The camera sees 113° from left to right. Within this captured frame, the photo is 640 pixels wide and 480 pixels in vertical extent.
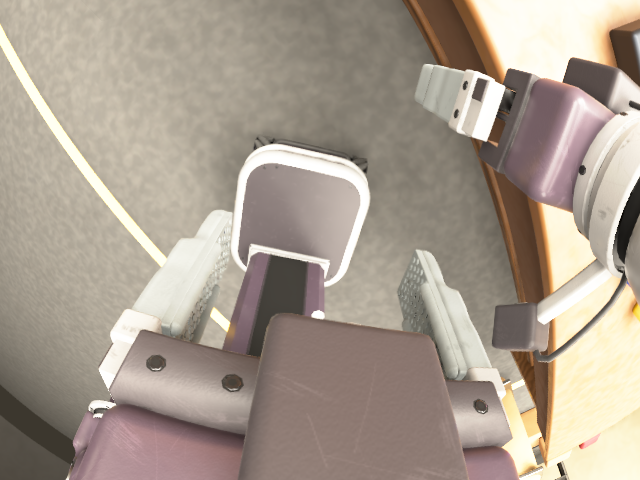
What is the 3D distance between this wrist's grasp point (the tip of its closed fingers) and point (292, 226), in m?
0.841

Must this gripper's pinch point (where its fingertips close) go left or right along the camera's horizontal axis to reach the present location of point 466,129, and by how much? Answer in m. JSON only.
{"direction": "right", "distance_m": 0.068}

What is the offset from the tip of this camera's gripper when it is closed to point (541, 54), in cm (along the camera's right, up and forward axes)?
(24.7, 21.4, 10.1)

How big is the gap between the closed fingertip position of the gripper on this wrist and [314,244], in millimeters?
869

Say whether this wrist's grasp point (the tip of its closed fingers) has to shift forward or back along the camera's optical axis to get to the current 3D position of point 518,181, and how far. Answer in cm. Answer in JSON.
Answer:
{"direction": "back", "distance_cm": 4.4}

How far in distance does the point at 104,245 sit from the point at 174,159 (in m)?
0.637

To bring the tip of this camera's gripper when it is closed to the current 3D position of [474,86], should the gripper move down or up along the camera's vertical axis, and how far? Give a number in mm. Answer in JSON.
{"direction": "up", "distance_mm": 78}

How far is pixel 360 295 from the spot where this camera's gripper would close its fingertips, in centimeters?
133.8

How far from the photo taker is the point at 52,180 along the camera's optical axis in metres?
1.154

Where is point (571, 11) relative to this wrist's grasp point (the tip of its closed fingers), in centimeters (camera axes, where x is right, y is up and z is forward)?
(28.9, 27.0, 6.6)

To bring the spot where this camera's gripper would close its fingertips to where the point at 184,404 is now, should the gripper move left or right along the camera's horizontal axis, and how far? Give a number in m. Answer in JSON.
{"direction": "left", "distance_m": 0.027}

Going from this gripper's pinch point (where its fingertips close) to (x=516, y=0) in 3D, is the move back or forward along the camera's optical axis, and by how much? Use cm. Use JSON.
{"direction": "forward", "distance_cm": 7.3}

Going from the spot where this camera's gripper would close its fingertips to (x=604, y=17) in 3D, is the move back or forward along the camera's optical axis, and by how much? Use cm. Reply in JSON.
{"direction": "forward", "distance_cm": 5.9}

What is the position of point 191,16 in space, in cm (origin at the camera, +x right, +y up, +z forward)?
(-43.4, 75.4, 85.0)

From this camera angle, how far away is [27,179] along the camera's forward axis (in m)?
1.143

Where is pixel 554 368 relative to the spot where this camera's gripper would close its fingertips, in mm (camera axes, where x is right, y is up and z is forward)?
(542, -290, 410)

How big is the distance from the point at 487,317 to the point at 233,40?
1.729m

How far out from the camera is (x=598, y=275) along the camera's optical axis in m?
0.098

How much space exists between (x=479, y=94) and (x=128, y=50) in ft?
4.124

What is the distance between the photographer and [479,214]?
1.231 m
